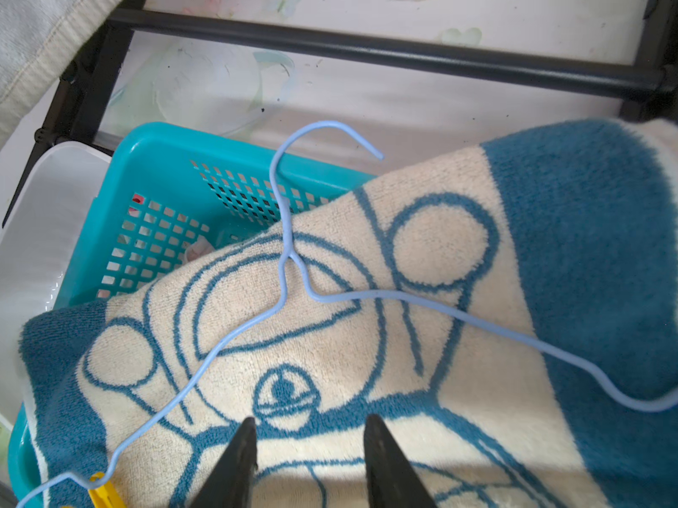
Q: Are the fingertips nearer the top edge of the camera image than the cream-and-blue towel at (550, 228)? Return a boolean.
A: False.
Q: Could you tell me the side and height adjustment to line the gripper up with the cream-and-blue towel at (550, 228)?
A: Getting the TCP in line with the cream-and-blue towel takes 9.5cm to the right and 5.0cm up.
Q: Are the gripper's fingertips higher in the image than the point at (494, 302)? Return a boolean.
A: False.
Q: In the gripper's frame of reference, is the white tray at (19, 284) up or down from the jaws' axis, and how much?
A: For the arm to point straight at the white tray at (19, 284), its up/down shift in the gripper's own frame is 6.6cm down.
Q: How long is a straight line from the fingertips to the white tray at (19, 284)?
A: The straight-line distance between the gripper tips and the white tray is 38.0cm.
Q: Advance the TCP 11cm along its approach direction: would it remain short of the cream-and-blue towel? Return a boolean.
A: false
